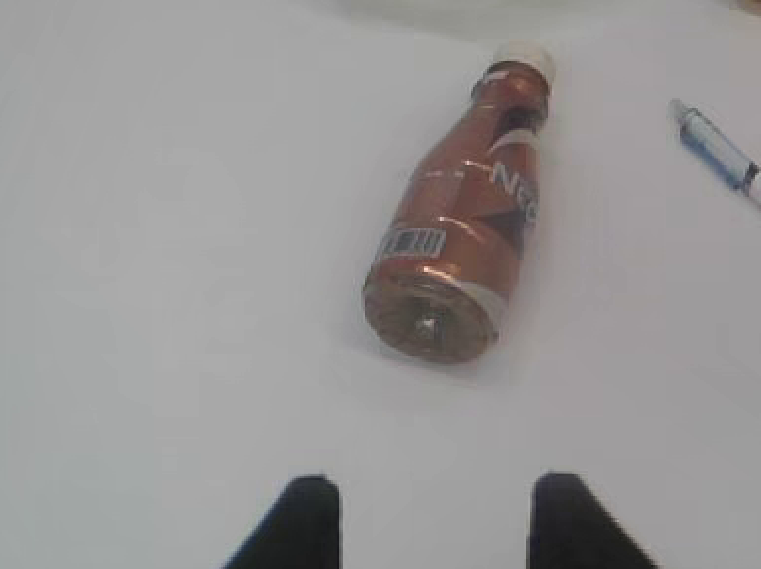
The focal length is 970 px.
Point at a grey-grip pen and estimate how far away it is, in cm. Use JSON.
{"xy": [700, 134], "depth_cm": 47.0}
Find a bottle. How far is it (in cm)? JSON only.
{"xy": [442, 274], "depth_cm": 36.5}
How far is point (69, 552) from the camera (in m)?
0.362
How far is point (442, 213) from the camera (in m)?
0.381
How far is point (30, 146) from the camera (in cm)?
49.2
